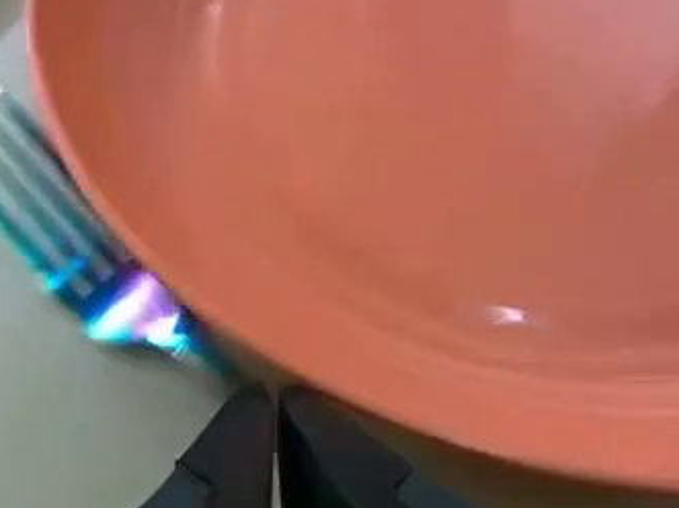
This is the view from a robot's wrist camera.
<question>Quick one: how much further out is the point at column 478, row 13 than the trayed fork near column 50, row 246? Answer in cm. Round it. Leave out the unit.</question>
<answer>4</answer>
<question>The point at column 97, row 177 and the point at column 532, row 85: which of them is farther from the lens?</question>
<answer>point at column 532, row 85</answer>
<question>Find the real distance, not the image one, between the trayed fork near column 50, row 246 and the point at column 651, row 125. Answer in cm. Round it. Leave out the unit.</question>
<answer>14</answer>
<question>ok so the point at column 651, row 125 and the point at column 132, row 171, which one is further away from the camera in this shot</question>
<answer>point at column 651, row 125</answer>
<question>Range to the point at column 600, row 492? Answer in cm. Round it. Leave out the unit.</question>
<answer>13</answer>
<question>The point at column 532, row 85 and the point at column 132, row 171: distance? Answer in cm. Round it. Leave out the unit.</question>
<answer>10</answer>
